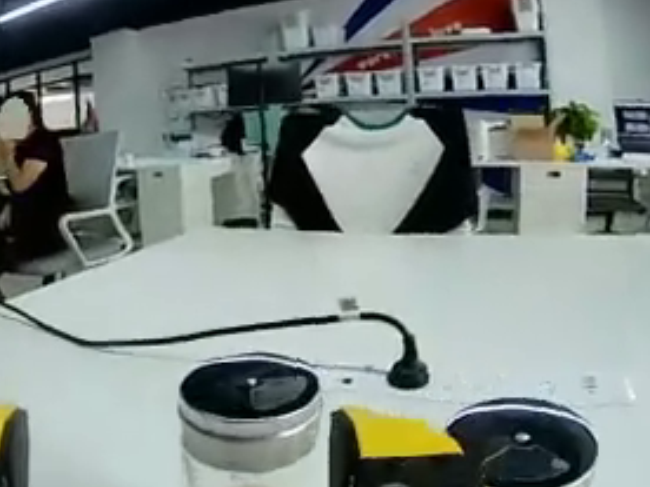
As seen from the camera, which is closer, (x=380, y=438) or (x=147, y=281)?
(x=380, y=438)

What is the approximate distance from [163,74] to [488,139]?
4061 mm

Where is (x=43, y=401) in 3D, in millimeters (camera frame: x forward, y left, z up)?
(355, 227, -142)

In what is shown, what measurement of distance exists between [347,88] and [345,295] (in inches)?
180.18

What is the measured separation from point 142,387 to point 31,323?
0.227 meters

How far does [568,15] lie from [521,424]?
5066 mm

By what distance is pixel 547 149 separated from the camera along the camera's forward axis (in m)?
2.539

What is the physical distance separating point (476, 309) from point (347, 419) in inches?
19.86

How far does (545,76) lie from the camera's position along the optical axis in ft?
13.774

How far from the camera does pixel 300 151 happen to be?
3.724 ft

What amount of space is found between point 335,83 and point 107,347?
4823 millimetres

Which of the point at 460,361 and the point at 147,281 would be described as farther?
the point at 147,281

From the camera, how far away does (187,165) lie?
3.266m

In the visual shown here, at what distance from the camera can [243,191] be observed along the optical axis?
408.6 cm

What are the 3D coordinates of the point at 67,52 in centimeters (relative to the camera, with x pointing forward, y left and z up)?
(502.7, 300.9, 230.2)

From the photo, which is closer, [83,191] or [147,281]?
[147,281]

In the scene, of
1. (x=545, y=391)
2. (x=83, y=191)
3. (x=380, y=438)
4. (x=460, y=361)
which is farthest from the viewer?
(x=83, y=191)

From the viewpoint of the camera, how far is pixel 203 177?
3484 millimetres

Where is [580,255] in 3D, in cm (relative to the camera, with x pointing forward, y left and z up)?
(76.7, -44.2, -3.1)

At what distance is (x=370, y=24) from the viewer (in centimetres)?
486.4

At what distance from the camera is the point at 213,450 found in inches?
6.37

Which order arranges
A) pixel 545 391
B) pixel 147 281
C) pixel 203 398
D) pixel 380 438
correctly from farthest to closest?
pixel 147 281
pixel 545 391
pixel 203 398
pixel 380 438

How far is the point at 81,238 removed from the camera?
1878 millimetres
